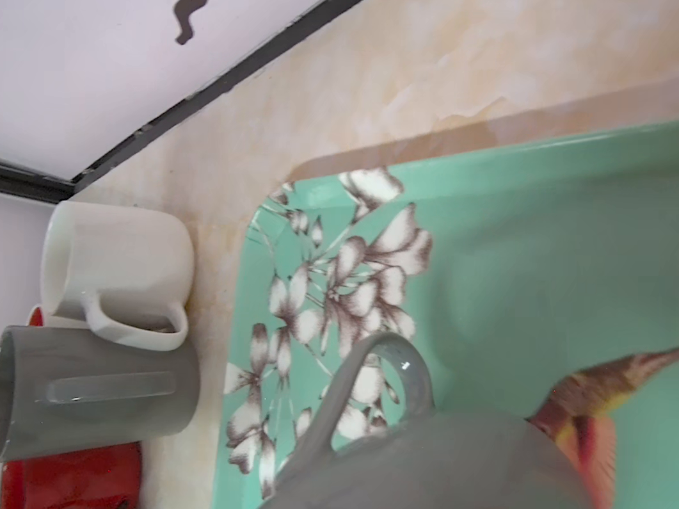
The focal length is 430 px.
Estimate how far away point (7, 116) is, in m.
0.503
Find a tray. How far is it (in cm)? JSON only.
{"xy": [535, 241], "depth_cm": 17.2}
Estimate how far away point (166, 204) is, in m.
0.413
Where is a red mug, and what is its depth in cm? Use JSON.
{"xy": [66, 494], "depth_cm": 34.1}
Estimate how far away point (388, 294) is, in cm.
21.9
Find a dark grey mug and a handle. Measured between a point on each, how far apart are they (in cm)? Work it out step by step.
Dark grey mug: at (82, 393), depth ≈ 25.0 cm
Handle: at (117, 331), depth ≈ 29.5 cm
Difference in the image plane ≈ 3.1 cm
Depth difference = 29.5 - 25.0 = 4.5 cm
Total distance = √(difference in the image plane² + depth difference²) = √(3.1² + 4.5²) = 5.5 cm
